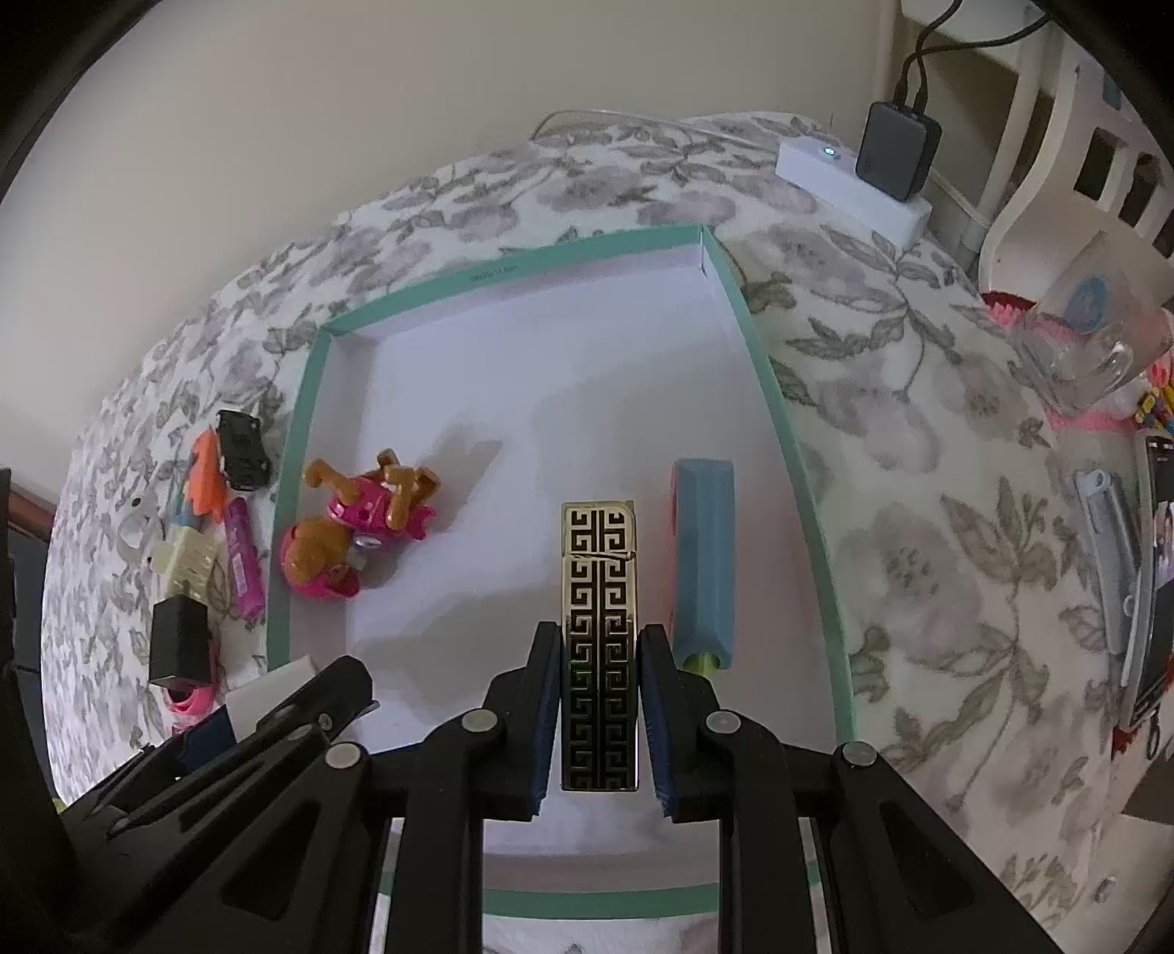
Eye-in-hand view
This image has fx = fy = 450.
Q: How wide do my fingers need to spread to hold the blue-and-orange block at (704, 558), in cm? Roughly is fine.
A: 2
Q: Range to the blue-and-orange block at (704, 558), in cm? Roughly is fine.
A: 13
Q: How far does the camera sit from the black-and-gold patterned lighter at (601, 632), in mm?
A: 116
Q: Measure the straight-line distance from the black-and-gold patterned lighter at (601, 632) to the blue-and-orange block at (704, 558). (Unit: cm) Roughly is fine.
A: 4
